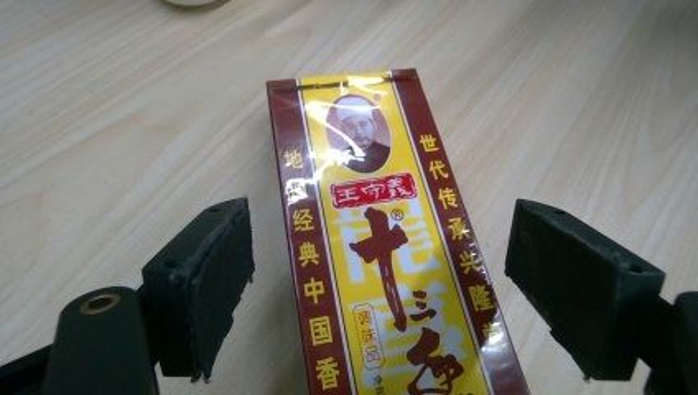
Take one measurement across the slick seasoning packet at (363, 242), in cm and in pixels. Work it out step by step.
True size ≈ 5.7 cm
Edge pixels: (291, 253), (470, 227)
Size in the image = √((470 − 291)² + (253 − 227)²) = 181 px
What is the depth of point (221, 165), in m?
0.14
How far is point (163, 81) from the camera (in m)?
0.16
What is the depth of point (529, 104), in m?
0.17
